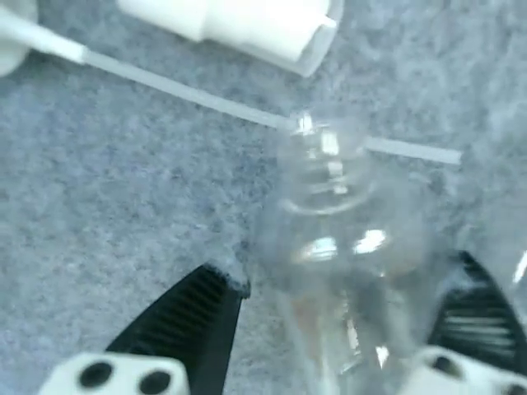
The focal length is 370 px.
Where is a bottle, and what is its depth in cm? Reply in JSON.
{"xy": [341, 246], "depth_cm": 11.8}
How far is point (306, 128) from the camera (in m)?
0.101
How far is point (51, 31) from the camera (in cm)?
9.3
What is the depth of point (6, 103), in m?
0.104
